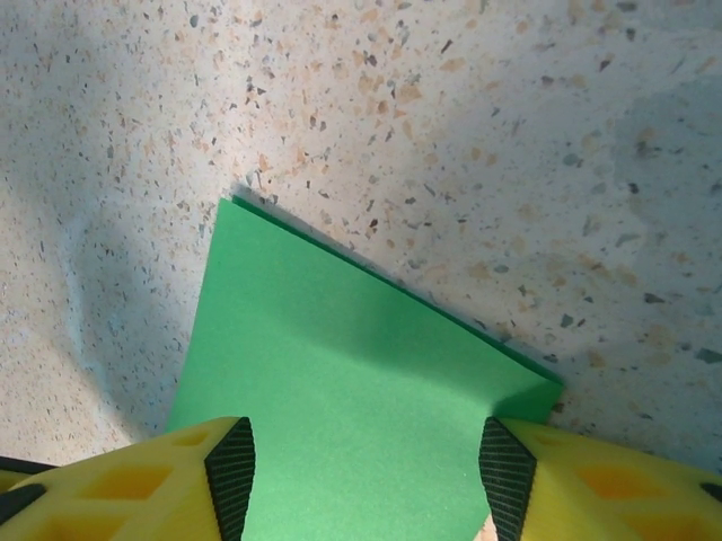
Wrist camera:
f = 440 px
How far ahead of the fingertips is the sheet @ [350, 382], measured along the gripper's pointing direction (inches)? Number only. 0.7
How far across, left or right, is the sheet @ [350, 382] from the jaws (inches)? 0.2 to the left
